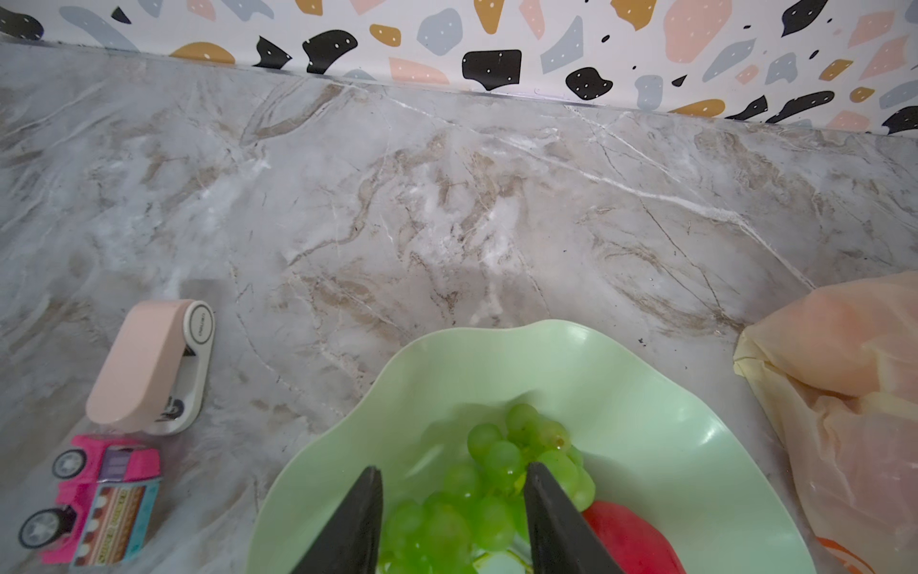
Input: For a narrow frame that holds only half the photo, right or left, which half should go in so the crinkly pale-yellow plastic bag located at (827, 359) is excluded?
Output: left
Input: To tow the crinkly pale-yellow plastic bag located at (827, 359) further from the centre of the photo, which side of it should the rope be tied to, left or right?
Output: right
